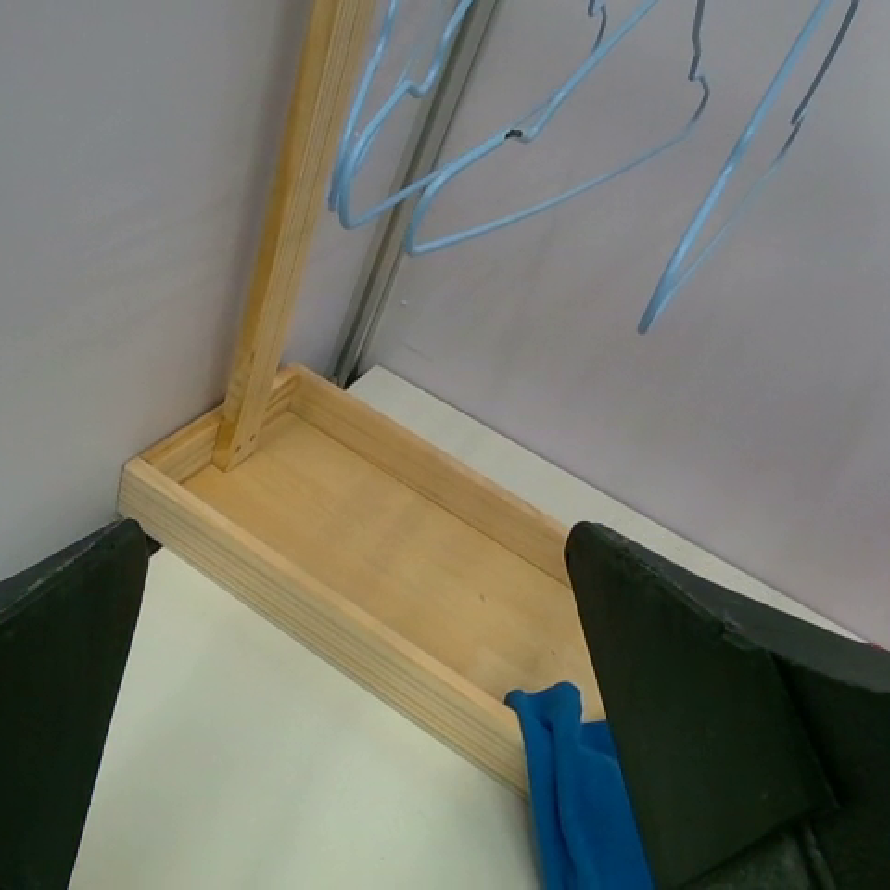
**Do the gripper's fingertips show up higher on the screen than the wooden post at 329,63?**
No.

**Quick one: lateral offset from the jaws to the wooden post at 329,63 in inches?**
My estimate is 1.0 inches to the left.

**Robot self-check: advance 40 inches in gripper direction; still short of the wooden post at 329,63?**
No

